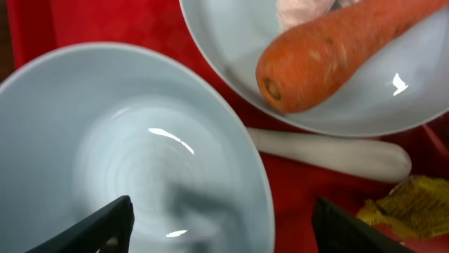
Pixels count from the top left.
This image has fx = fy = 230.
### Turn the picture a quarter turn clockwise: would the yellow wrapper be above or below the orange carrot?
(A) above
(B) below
(B)

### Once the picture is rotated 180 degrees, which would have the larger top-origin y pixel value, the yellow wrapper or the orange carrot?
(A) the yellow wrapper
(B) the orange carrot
(B)

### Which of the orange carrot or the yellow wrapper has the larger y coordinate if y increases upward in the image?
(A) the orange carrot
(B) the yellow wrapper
(A)

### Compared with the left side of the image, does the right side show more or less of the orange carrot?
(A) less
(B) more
(B)

